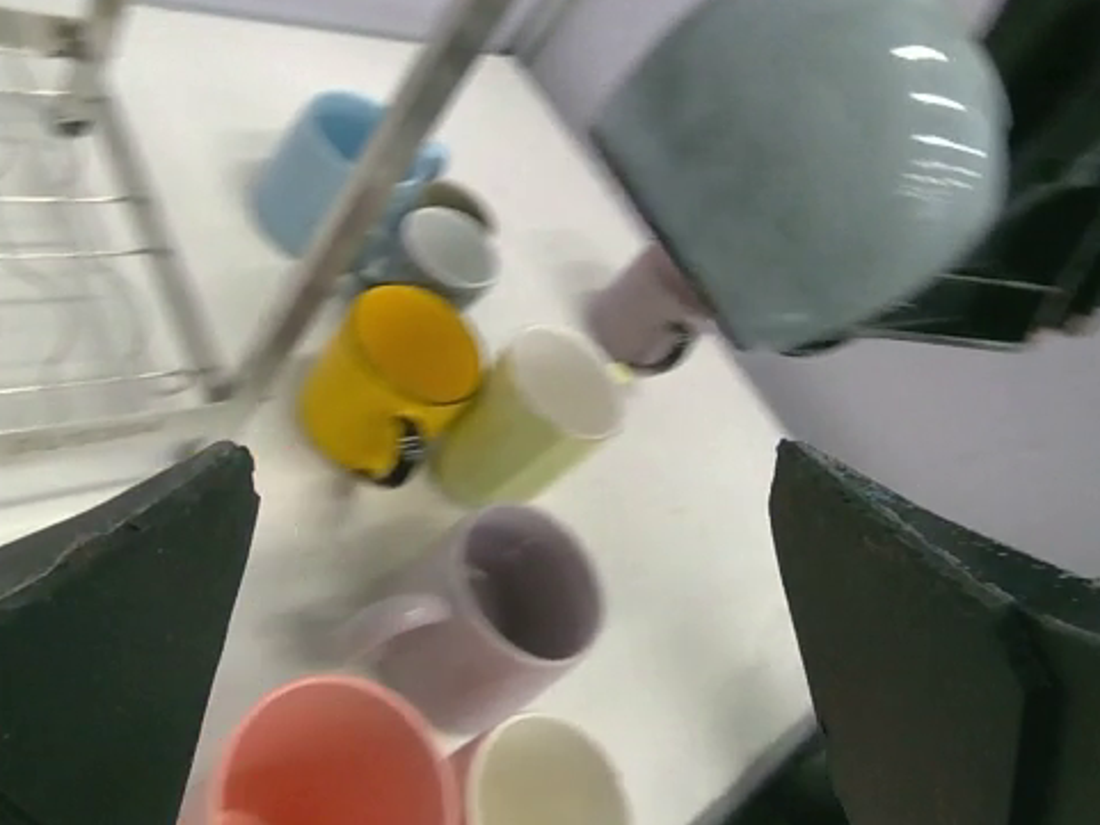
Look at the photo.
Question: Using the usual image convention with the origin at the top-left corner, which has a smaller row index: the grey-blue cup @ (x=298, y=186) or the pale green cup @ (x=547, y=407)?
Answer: The grey-blue cup.

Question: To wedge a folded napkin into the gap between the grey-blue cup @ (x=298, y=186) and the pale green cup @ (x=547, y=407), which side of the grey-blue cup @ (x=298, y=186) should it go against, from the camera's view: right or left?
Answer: Right.

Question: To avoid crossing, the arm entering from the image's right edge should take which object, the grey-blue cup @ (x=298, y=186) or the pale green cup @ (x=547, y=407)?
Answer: The pale green cup.

